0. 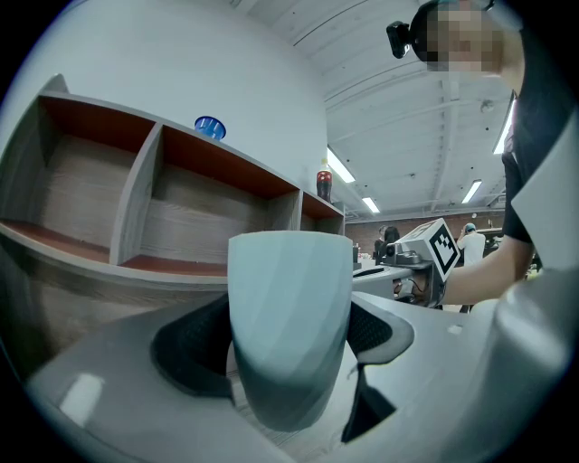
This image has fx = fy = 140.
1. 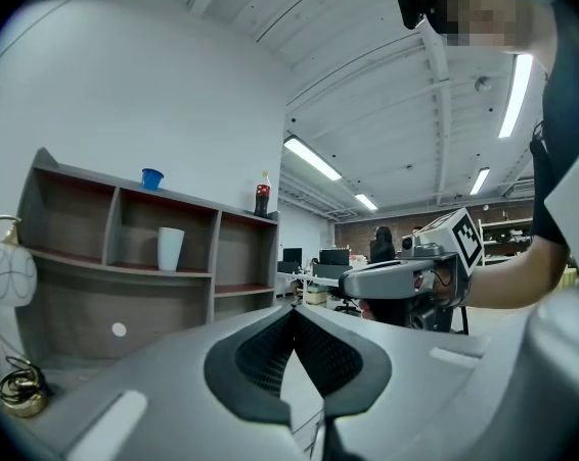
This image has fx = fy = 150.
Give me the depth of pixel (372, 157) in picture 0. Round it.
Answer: about 219 cm
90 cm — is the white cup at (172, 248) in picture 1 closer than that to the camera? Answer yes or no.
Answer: yes
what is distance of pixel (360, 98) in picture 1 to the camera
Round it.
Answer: about 142 cm
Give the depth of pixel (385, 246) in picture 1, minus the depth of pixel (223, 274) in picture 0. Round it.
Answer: 172 cm
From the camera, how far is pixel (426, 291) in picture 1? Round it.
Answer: about 14 cm
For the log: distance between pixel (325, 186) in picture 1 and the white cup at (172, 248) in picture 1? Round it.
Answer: about 375 cm
